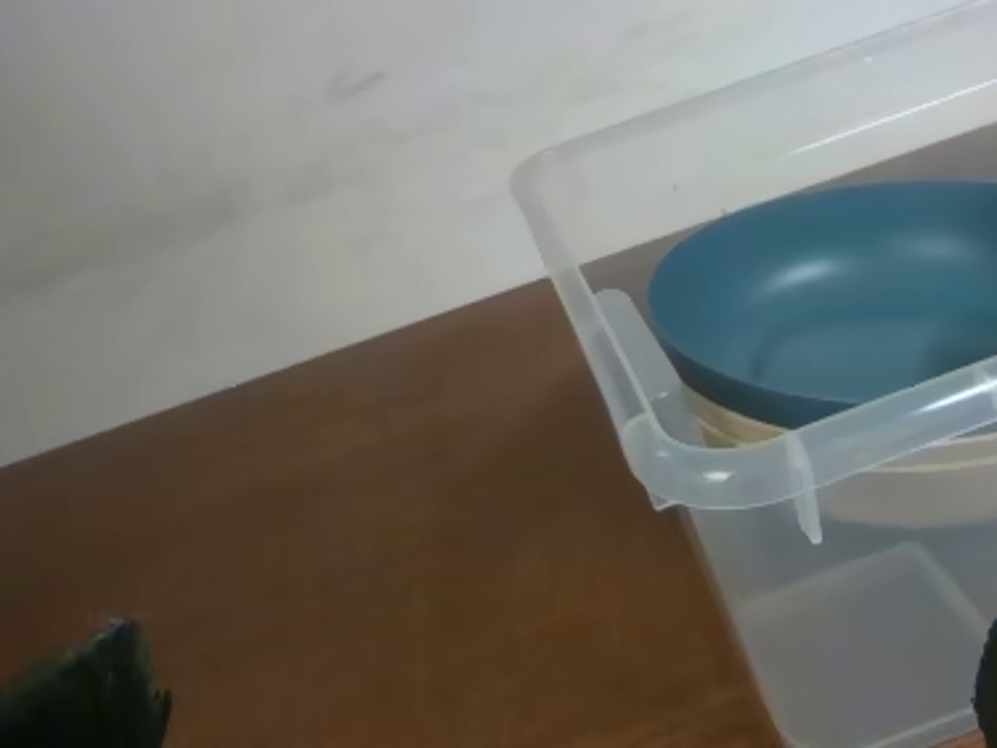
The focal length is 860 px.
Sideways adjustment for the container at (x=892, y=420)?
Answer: 6.5 cm to the right
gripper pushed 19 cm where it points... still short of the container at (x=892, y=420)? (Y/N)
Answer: N
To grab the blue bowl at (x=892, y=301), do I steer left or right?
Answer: right
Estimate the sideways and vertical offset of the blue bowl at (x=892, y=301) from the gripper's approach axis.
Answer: 15.0 cm to the right; 8.5 cm down
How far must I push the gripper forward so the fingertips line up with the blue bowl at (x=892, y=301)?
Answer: 31.1 cm
